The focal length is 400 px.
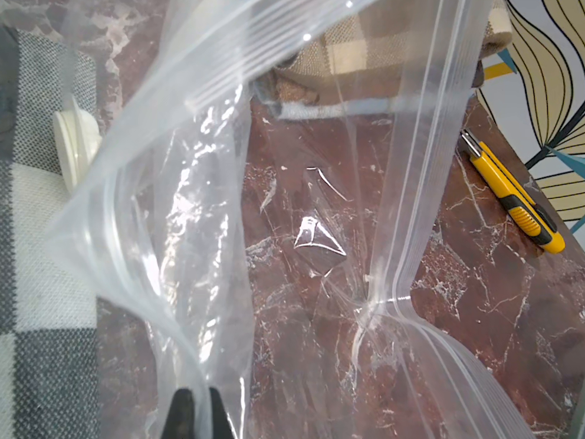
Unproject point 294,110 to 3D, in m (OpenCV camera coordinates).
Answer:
(0.000, -0.087, 0.341)

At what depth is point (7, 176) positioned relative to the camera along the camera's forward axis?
17.6 cm

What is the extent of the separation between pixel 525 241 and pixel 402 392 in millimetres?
275

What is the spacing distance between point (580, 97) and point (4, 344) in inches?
26.36

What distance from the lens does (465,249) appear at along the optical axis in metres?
0.433

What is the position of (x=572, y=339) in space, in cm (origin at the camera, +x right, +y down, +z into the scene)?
(26.8, 10.8, 49.0)

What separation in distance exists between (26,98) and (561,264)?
0.570 metres

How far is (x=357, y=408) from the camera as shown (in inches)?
11.28

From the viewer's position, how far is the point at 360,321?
0.313 m

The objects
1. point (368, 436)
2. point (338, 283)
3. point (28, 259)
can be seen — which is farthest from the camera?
point (338, 283)

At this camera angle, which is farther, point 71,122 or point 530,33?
point 530,33

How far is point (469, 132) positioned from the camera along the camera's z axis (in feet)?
1.644

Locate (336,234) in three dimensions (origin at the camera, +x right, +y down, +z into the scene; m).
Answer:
(0.030, 0.010, 0.329)

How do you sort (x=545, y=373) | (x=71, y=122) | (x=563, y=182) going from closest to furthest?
(x=71, y=122) → (x=545, y=373) → (x=563, y=182)

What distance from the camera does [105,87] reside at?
0.236m

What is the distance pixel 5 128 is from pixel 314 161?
0.765 ft

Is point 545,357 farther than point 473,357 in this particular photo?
Yes

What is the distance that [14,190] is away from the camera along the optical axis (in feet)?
0.578

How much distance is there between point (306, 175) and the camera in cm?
33.2

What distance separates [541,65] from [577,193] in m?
0.168

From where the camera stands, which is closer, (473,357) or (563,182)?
(473,357)

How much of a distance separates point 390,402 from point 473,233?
211 mm

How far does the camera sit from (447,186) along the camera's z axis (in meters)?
0.458
